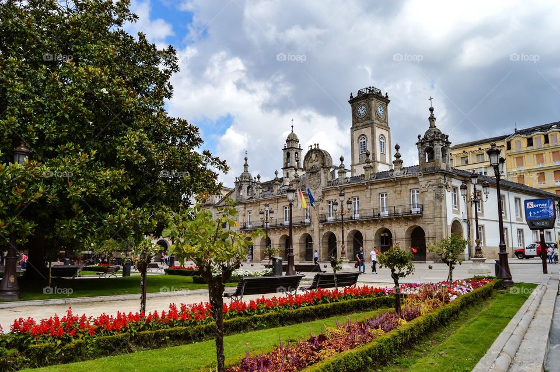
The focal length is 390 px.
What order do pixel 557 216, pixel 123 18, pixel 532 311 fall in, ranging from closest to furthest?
1. pixel 532 311
2. pixel 123 18
3. pixel 557 216

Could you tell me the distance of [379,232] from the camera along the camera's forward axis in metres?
39.7

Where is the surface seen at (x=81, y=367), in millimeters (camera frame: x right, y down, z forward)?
(-2718, 2494, 5348)

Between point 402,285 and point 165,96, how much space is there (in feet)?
39.3

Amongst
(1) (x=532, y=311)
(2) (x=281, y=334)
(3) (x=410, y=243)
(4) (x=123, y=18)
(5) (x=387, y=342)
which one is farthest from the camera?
(3) (x=410, y=243)

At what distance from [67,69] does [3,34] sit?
10.0 ft

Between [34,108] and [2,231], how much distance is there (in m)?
4.24

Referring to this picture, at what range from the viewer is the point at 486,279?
13.9 m

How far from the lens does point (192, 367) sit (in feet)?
17.5

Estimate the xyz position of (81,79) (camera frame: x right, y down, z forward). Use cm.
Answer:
(-638, -344, 1252)

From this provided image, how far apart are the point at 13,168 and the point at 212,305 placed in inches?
366

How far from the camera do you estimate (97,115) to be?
43.7 ft

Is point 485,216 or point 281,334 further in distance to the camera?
point 485,216

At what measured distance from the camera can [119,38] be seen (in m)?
15.9

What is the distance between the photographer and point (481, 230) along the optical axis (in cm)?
3794

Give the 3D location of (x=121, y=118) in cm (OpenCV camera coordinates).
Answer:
(-557, -236, 1366)

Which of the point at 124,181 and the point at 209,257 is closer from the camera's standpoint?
the point at 209,257

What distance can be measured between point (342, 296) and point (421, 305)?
101 inches

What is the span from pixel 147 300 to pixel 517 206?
143 feet

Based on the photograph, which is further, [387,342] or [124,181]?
[124,181]

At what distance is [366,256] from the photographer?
4019 centimetres

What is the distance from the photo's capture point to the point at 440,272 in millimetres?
24047

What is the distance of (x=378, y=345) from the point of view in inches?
210
